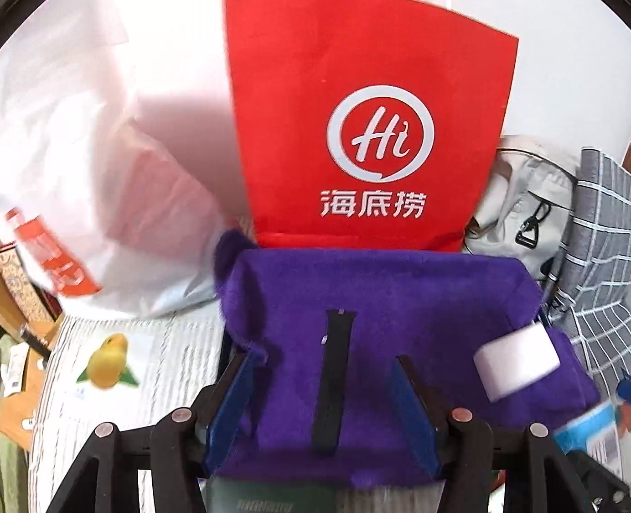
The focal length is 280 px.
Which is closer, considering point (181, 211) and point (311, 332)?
point (181, 211)

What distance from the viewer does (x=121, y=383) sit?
204 mm

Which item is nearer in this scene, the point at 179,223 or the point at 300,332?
the point at 179,223

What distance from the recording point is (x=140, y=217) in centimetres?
17.6

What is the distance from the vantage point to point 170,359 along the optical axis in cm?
22.8

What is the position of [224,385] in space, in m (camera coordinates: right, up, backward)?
(-0.030, -0.042, -0.083)

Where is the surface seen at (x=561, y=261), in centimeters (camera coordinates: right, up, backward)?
(29.4, 0.5, -23.9)

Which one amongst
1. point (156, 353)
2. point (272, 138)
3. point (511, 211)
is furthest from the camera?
point (511, 211)

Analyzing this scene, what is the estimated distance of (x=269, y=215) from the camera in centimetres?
26.0

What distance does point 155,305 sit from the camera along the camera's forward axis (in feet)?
0.767

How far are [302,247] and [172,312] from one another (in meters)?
0.154

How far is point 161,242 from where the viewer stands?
20.1 centimetres

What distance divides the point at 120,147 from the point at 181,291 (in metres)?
0.145

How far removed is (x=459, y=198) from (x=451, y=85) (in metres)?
0.112

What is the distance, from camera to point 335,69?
166mm

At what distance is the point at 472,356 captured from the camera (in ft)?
0.752

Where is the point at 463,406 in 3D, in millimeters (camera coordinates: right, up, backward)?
(131, -128, -194)

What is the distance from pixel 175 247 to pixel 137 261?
3.8cm

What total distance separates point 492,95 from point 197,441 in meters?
0.279

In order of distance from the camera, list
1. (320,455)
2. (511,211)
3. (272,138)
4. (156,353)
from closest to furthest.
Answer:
(320,455), (272,138), (156,353), (511,211)

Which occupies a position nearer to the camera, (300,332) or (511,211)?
(300,332)

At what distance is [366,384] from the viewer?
21.4 cm

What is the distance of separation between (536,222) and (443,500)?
1.098 feet
